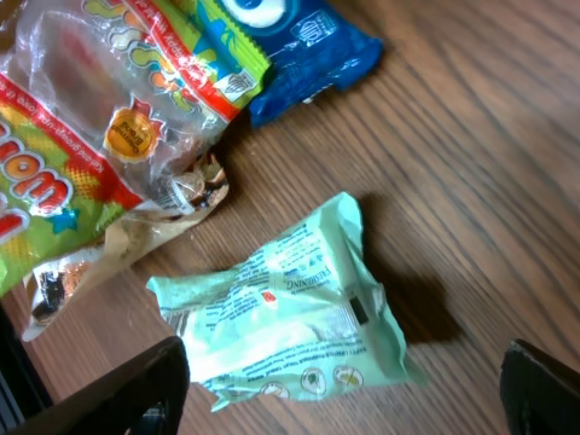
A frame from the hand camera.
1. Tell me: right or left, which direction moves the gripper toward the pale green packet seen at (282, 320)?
left
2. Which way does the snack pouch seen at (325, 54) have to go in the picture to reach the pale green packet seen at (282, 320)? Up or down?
down
